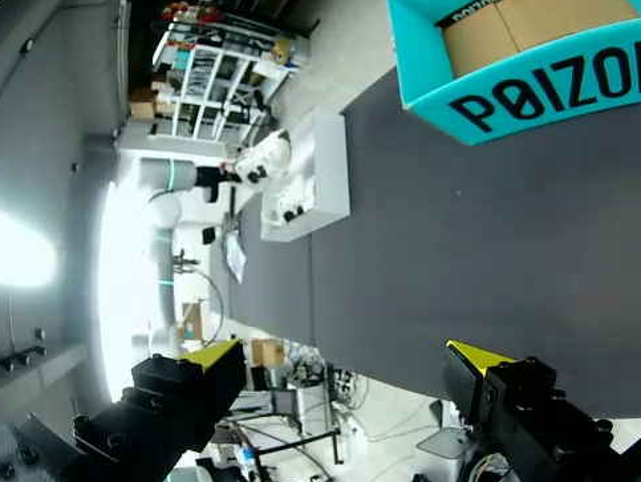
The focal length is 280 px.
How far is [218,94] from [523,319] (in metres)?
4.951

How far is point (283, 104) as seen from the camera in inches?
138.11

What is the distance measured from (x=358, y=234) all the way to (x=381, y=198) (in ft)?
0.344

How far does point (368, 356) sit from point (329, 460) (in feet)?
7.567

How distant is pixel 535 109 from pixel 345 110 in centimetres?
55.1

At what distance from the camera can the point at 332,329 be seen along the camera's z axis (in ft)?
2.357

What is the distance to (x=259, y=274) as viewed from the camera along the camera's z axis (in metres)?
1.273

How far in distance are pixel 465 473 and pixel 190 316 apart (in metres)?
4.208

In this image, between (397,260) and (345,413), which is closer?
(397,260)

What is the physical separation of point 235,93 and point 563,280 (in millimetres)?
4878

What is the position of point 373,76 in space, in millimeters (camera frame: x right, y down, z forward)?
(381, -1272, 1875)

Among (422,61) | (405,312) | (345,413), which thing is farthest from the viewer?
(345,413)

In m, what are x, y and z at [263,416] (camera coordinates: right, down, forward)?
(-0.492, 1.403, 1.923)

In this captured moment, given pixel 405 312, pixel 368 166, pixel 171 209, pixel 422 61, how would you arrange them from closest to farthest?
pixel 422 61 < pixel 405 312 < pixel 368 166 < pixel 171 209

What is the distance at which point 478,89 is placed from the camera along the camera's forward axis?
0.246 meters

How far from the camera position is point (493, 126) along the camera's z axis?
31.8 cm

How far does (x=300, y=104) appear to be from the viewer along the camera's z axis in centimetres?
302.6

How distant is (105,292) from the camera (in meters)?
3.769

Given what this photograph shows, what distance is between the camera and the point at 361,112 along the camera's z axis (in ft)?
2.159

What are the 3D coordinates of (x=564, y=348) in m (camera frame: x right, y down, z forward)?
(0.311, 0.140, 0.239)

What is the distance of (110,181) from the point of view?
3.998 m

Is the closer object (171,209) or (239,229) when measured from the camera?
(171,209)
